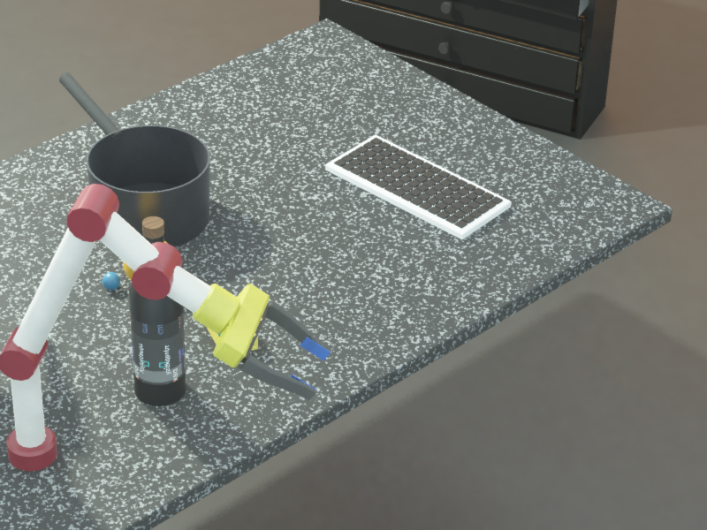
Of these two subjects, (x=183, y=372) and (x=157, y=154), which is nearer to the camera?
(x=183, y=372)

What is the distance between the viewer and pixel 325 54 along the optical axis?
376.0 cm

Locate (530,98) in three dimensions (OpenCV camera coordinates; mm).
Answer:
(413, -388, 4678)

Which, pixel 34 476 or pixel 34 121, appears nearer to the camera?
pixel 34 476

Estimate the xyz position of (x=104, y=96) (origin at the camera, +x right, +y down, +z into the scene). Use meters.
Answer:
(-0.594, -0.402, 4.795)

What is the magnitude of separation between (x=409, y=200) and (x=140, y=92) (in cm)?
161.6

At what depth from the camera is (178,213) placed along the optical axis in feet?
10.546

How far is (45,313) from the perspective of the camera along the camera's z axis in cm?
264.8

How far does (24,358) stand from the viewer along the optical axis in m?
2.690

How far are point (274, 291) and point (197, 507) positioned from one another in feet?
2.150

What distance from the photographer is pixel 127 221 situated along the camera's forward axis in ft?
10.532

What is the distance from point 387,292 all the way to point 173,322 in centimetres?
44.2

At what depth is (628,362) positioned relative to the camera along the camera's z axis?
402.5cm

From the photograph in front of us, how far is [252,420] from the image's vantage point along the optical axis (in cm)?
291.0

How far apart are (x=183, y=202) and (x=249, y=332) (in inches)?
25.88

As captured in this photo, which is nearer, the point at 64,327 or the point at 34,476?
the point at 34,476

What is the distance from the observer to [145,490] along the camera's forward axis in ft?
9.134

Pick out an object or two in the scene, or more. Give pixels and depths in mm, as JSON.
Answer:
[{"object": "pot", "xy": [149, 170], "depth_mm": 3379}, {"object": "keyboard", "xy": [419, 186], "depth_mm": 3379}]
